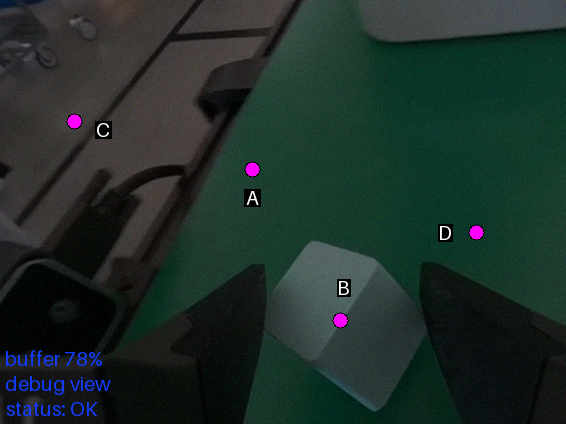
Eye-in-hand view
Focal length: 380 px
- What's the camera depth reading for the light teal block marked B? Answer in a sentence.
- As far as I can tell, the light teal block marked B is 8.9 centimeters from the camera.
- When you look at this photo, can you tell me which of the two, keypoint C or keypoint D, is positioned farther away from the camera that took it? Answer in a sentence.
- Of the pair keypoint C and keypoint D, the one farther out is keypoint C.
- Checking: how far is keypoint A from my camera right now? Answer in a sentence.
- The distance from the camera to keypoint A is 16.1 centimeters.
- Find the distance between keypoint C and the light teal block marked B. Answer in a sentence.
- Measured point to point, keypoint C and the light teal block marked B are 184.9 centimeters apart.
